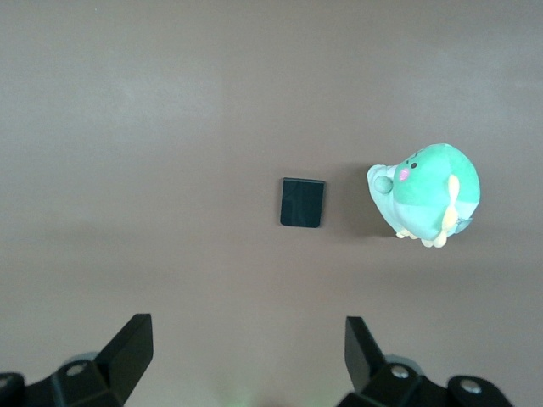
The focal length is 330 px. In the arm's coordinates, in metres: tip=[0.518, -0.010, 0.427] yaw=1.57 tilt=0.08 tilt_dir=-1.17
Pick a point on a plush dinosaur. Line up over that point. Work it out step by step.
Plush dinosaur: pixel (427, 195)
Going straight down, the gripper lands at: (282, 202)
Error right in the picture ≈ 0.185 m
Error up in the picture ≈ 0.033 m
Picture right, in the arm's axes = (cos(yaw), sin(yaw)) = (cos(1.57), sin(1.57)) = (0.001, 1.000)
Picture up, in the arm's axes = (-sin(yaw), cos(yaw)) = (-1.000, 0.001)
Move = error right × picture right + error up × picture up = 0.185 × (0.001, 1.000) + 0.033 × (-1.000, 0.001) = (-0.033, 0.185) m
Goal = tip + move = (0.518, -0.010) + (-0.033, 0.185) = (0.485, 0.175) m
Distance to move = √((-0.033)² + 0.185²) = 0.188 m
Already lined up (within 0.02 m)? 0.188 ≥ 0.02, so no
